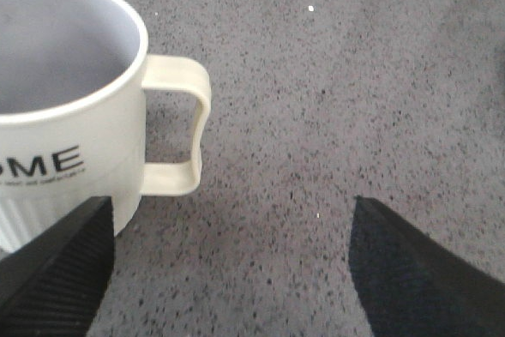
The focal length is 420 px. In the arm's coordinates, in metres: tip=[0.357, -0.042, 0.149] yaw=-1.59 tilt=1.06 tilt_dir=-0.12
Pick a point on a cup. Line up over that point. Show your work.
Cup: pixel (58, 70)
Going straight down, the gripper lands at: (209, 329)
Gap right in the picture ~ -0.080 m
Gap up in the picture ~ 0.102 m
Picture right, in the arm's axes = (cos(yaw), sin(yaw)) = (cos(-1.59), sin(-1.59)) = (-0.019, -1.000)
Picture up, in the arm's axes = (-sin(yaw), cos(yaw)) = (1.000, -0.019)
Move = gap right * picture right + gap up * picture up = -0.080 * (-0.019, -1.000) + 0.102 * (1.000, -0.019) = (0.104, 0.078) m
Target = tip + move = (0.357, -0.042) + (0.104, 0.078) = (0.461, 0.036) m
Length of the move = sqrt(0.104**2 + 0.078**2) = 0.130 m
Lined up to begin with (within 0.02 m)? 0.130 >= 0.02, so no
